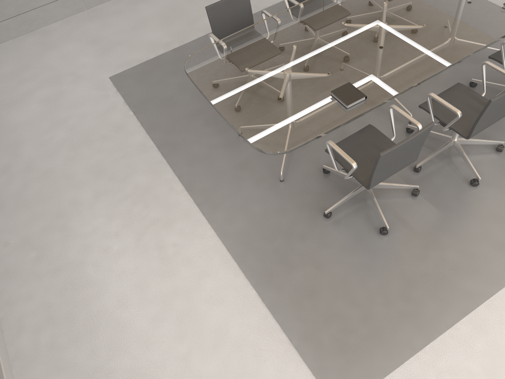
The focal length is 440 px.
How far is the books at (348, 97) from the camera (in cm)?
291.3
